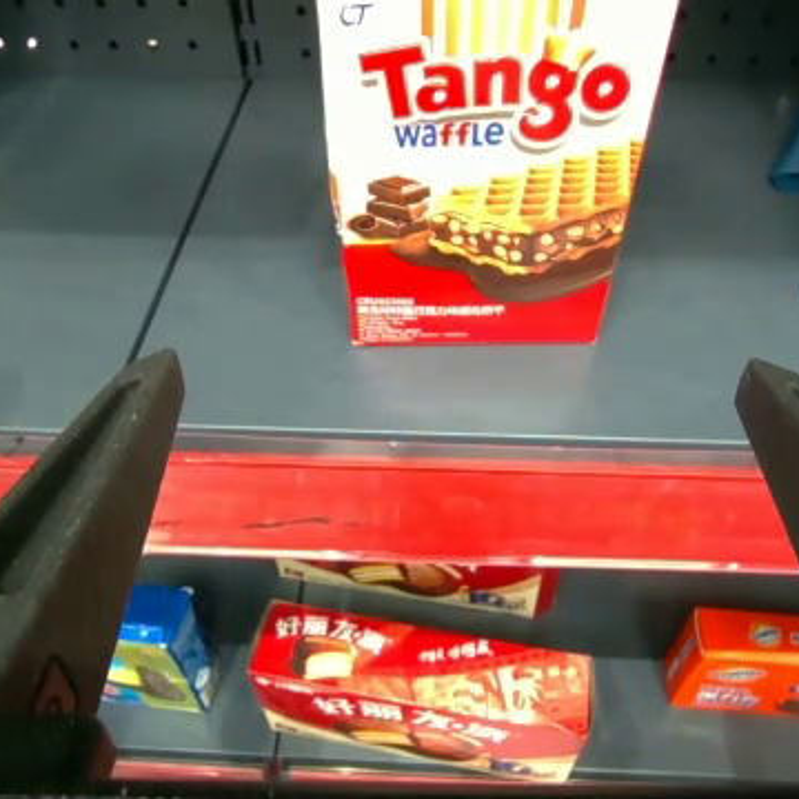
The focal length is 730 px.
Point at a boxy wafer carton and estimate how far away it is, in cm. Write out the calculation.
Position in the image: (482, 165)
Endpoints: (329, 173), (638, 173)
Size in the image = 638 − 329 = 309 px
True size ≈ 9.8 cm
Distance from the camera = focal length × true size ÷ size in the image = 730 × 9.8 ÷ 309 = 23.2 cm
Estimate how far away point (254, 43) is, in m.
0.438
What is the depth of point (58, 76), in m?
0.435
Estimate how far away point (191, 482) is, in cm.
25.5
